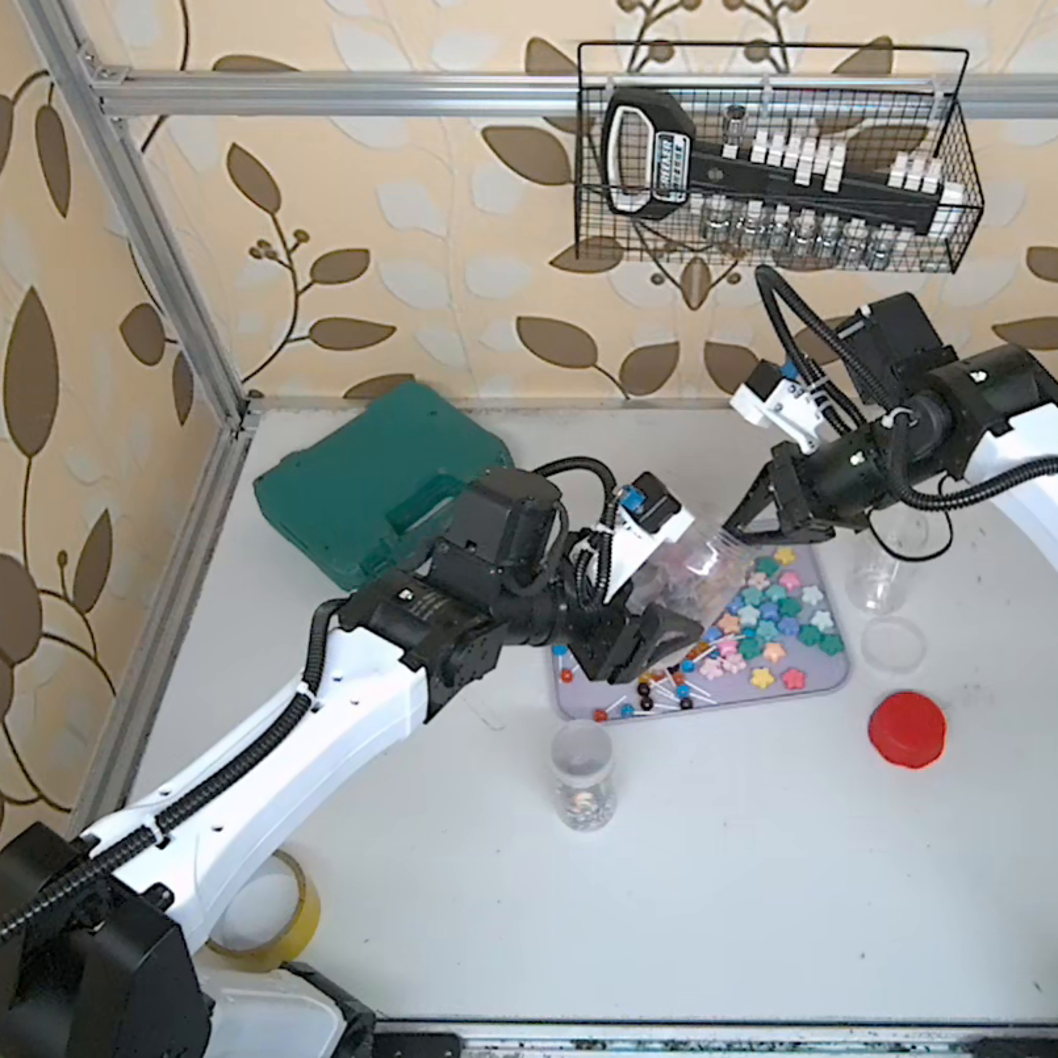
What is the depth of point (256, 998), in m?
0.567
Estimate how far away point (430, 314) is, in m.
1.158
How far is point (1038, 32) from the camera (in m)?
0.901
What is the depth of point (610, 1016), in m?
0.789
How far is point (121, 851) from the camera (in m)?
0.434
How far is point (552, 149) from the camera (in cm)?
98.5
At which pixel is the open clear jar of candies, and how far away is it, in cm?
(582, 756), 84.6 cm
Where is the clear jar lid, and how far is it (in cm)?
(895, 645), 101.2 cm
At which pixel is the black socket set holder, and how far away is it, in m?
(795, 193), 0.849 m
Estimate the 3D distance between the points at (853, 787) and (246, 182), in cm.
87.3
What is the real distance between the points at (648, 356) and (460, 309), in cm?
23.5
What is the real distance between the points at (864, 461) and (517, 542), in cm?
25.6
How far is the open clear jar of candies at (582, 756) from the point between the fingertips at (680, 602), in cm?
17.7
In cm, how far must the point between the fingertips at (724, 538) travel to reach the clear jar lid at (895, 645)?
32.3
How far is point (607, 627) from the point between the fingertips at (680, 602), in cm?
10.5
